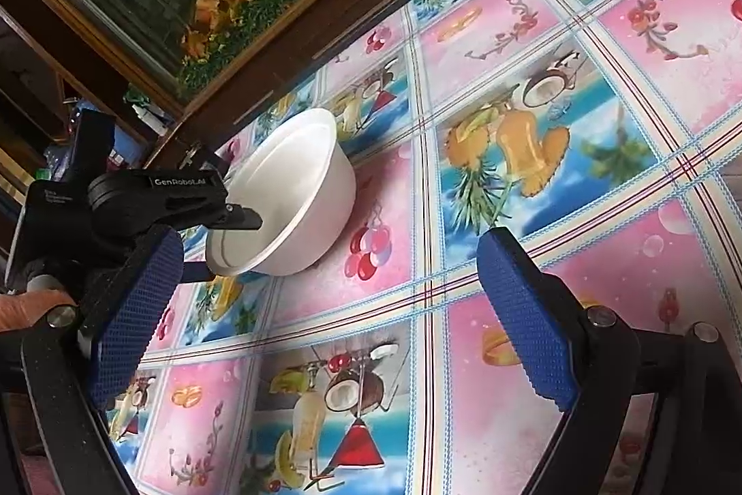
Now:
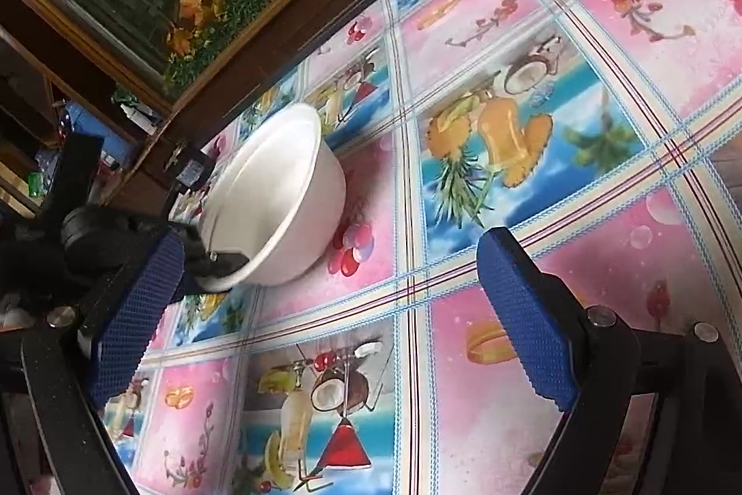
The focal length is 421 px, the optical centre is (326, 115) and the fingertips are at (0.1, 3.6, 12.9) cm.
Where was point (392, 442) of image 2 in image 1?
[405, 442]
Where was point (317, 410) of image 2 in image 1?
[330, 410]
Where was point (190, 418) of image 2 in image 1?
[198, 417]
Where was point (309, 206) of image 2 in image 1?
[320, 207]
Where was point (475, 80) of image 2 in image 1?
[495, 93]
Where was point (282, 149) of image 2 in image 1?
[296, 152]
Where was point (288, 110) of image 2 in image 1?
[304, 114]
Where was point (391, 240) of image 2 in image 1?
[409, 245]
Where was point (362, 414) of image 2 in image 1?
[376, 414]
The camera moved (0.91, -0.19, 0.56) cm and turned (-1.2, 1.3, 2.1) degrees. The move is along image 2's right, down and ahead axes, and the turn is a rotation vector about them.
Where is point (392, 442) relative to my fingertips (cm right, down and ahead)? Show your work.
Same point in image 1: (405, 442)
Lens distortion: large, but it has little effect on this depth
With the camera's turn undone = (405, 442) rotated by (1.2, -1.3, -2.1) degrees = (406, 424)
Shift in y = 424 − 442 = -18 px
Pixels from centre = 424 − 115 = 309 px
Depth = (focal length × move down − pixels from centre × move ahead) / shift = (421 × (-0.19) − 309 × 0.56) / (-18) = (-79.99 − 173.04) / (-18) = -253.03 / (-18) = 14.1 cm
Right of the camera ≈ 2.8 cm
Down from the camera ≈ 14.3 cm
From the fingertips = (right, down, depth) − fingertips = (2.8, 14.3, 14.1) − (0.1, 3.6, 12.9) = (2.7, 10.7, 1.2) cm
Between the fingers? no
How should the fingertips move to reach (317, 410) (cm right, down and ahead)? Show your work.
Same point in image 1: (330, 410)
Lens distortion: too large to triangulate
Estimated depth ≈ 18.9 cm
Right of the camera ≈ -0.5 cm
Down from the camera ≈ 16.1 cm
From the fingertips = (right, down, depth) − fingertips = (-0.5, 16.1, 18.9) − (0.1, 3.6, 12.9) = (-0.6, 12.5, 6.0) cm
Between the fingers? no
